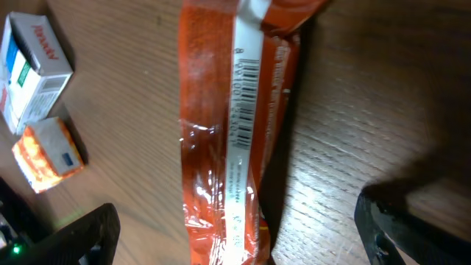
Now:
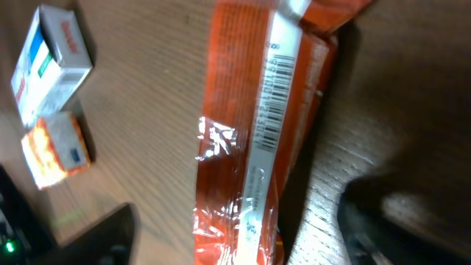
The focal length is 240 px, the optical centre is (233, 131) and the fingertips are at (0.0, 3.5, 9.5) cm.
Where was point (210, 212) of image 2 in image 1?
[198, 206]
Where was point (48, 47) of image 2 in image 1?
[24, 56]
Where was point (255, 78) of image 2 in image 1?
[224, 82]
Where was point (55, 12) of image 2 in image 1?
[27, 19]
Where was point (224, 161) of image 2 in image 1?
[204, 159]
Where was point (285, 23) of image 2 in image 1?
[247, 28]
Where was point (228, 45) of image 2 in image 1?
[196, 51]
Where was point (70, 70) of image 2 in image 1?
[50, 77]
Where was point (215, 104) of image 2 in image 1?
[191, 108]
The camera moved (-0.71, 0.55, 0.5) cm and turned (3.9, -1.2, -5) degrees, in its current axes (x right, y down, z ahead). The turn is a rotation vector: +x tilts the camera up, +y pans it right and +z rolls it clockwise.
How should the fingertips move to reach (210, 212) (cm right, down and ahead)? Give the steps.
In image 1: (198, 206)
Lens distortion: small
Without the rotation = (198, 206) rotated by (-3.9, 1.2, 5) degrees = (195, 221)
Disparity in x = 195 − 210 = -15 px
Pixels from centre = 195 − 233 = -38 px
Depth = (focal length × move right − pixels from centre × move ahead) / disparity = (240 × (-0.71) − (-38) × 0.5) / (-15) = (-170.4 − (-19)) / (-15) = -151.4 / (-15) = 10.1 cm
Right of the camera = (x − centre x) × depth / focal length = (210 − 233) × 10.1 / 240 = -1.0 cm
Down from the camera = (y − centre y) × depth / focal length = (212 − 131) × 10.1 / 240 = 3.4 cm
From the fingertips = (right, down, depth) − fingertips = (-1.0, 3.4, 10.1) − (0.0, 3.5, 9.5) = (-1.0, -0.1, 0.6) cm
If I closed now, would that point be between the fingertips? maybe
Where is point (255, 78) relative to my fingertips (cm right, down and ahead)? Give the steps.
In image 1: (224, 82)
Lens distortion: small
Without the rotation = (224, 82) rotated by (-3.9, 1.2, 5) degrees = (233, 98)
Disparity in x = 233 − 255 = -22 px
Pixels from centre = 233 − 233 = 0 px
Depth = (focal length × move right − pixels from centre × move ahead) / disparity = (240 × (-0.71) − 0 × 0.5) / (-22) = (-170.4 − 0) / (-22) = -170.4 / (-22) = 7.7 cm
Right of the camera = (x − centre x) × depth / focal length = (255 − 233) × 7.7 / 240 = 0.7 cm
Down from the camera = (y − centre y) × depth / focal length = (78 − 131) × 7.7 / 240 = -1.7 cm
From the fingertips = (right, down, depth) − fingertips = (0.7, -1.7, 7.7) − (0.0, 3.5, 9.5) = (0.7, -5.2, -1.8) cm
If I closed now, would that point be between the fingertips? no
